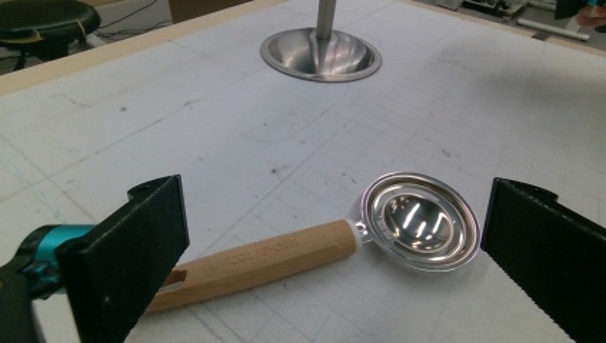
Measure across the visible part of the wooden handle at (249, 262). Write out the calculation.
Physical size ~ 2.1 cm
Edges: (245, 245), (256, 284)
Apparent size = sqrt((256 - 245)**2 + (284 - 245)**2) = 41 px
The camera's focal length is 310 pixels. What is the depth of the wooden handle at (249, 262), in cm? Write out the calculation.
Depth = focal length * physical size / apparent size = 310 * 2.1 / 41 = 15.9 cm
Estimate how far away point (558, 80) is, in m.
0.38
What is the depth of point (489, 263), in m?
0.19
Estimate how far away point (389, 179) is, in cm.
21.9
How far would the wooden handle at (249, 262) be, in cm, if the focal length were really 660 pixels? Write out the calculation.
Depth = focal length * physical size / apparent size = 660 * 2.1 / 41 = 33.8 cm
